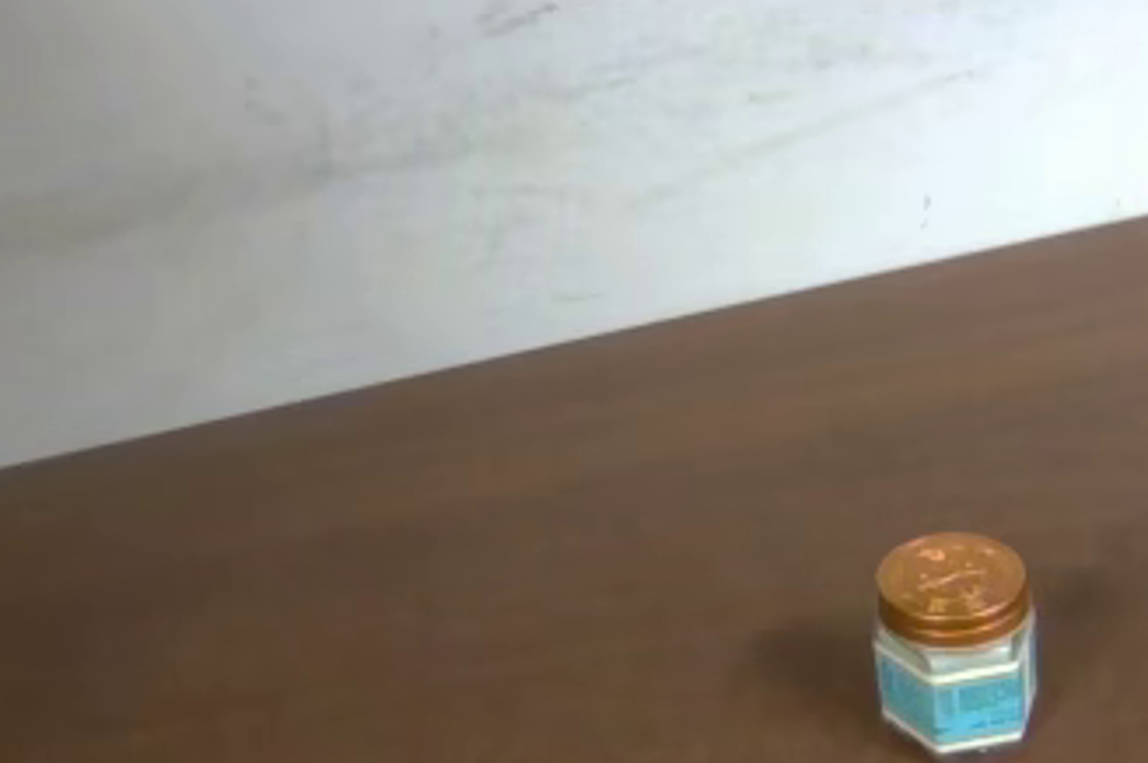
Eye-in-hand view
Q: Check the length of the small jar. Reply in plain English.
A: close to 2.4 inches
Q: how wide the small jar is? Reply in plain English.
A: Close to 1.6 inches.
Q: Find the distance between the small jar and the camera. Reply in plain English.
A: Approximately 11.9 inches.
